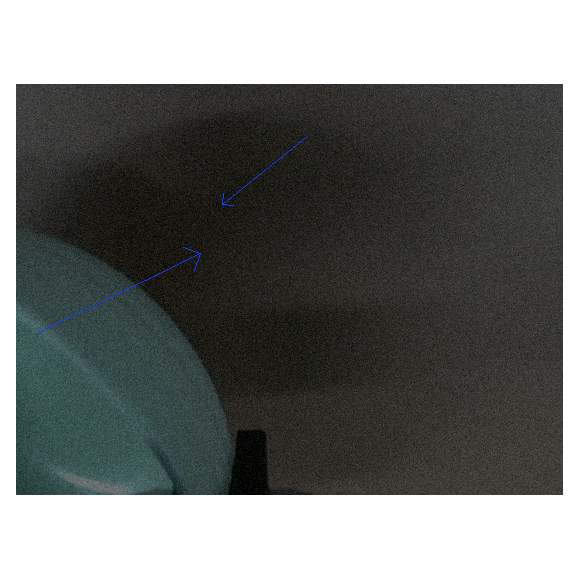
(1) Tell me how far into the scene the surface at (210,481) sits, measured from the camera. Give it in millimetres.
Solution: approximately 124 millimeters
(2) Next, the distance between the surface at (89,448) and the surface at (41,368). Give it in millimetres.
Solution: approximately 31 millimeters
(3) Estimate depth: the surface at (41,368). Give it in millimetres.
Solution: approximately 188 millimeters
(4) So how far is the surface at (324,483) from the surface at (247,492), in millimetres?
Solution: approximately 108 millimeters
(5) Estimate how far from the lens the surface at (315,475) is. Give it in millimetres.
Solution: approximately 232 millimeters
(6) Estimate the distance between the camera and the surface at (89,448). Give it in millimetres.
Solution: approximately 198 millimeters
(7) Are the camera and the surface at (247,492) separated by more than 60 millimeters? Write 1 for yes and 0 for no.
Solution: 1
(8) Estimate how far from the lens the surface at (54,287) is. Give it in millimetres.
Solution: approximately 117 millimeters
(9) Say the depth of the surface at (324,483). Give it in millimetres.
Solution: approximately 233 millimeters
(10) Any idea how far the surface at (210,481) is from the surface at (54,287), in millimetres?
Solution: approximately 49 millimeters
